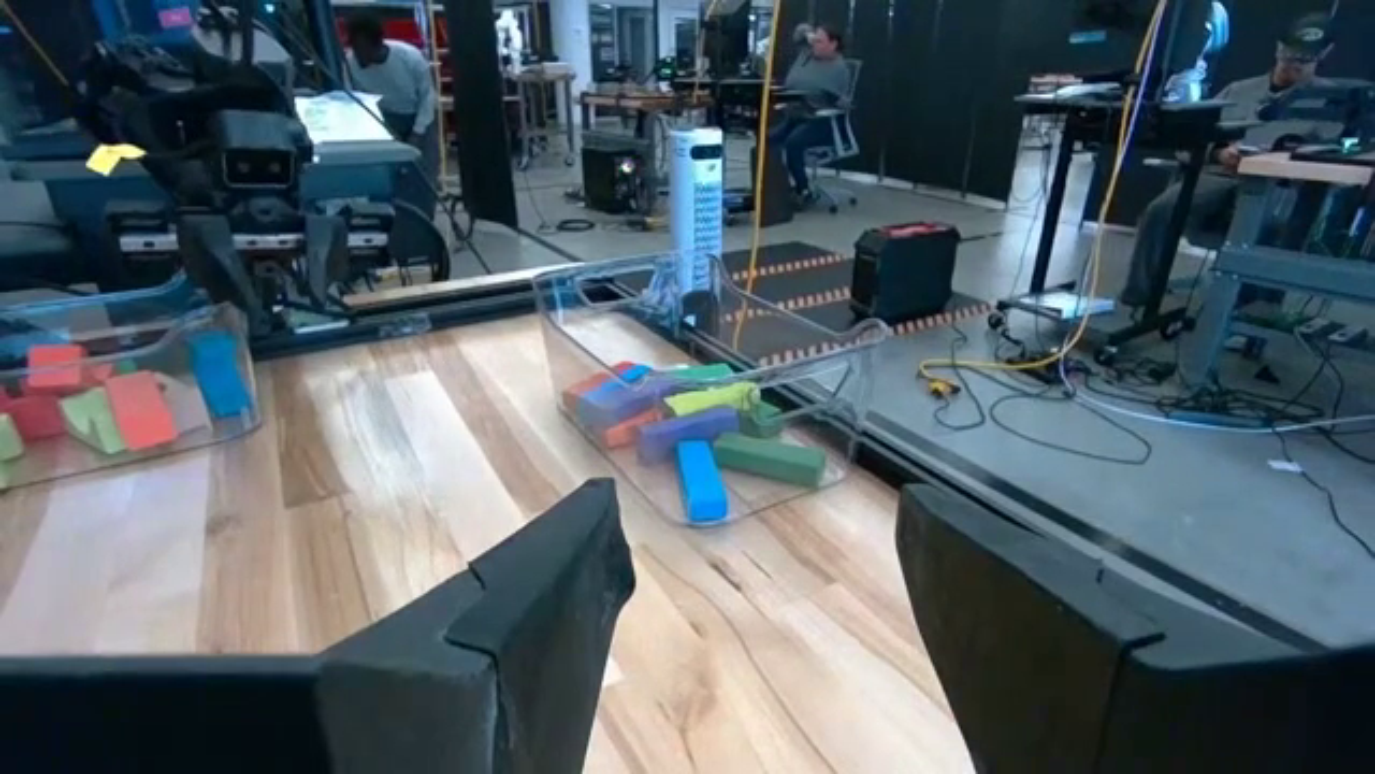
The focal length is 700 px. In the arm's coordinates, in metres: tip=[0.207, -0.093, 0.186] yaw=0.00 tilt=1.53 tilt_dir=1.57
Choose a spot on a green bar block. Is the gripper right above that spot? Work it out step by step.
Green bar block: pixel (789, 463)
Going straight down, the gripper lands: below the picture
Error right in the picture ≈ 0.052 m
Error up in the picture ≈ 0.328 m
Picture right, in the arm's axes = (cos(yaw), sin(yaw)) = (cos(0.00), sin(0.00)) = (1.000, 0.000)
Picture up, in the arm's axes = (-sin(yaw), cos(yaw)) = (0.000, 1.000)
Move = error right × picture right + error up × picture up = 0.052 × (1.000, 0.000) + 0.328 × (0.000, 1.000) = (0.052, 0.328) m
New position = tip + move = (0.207, -0.093) + (0.052, 0.328) = (0.259, 0.235) m
Distance to move = √(0.052² + 0.328²) = 0.332 m
Lined up (within 0.02 m)? 0.332 ≥ 0.02, so no
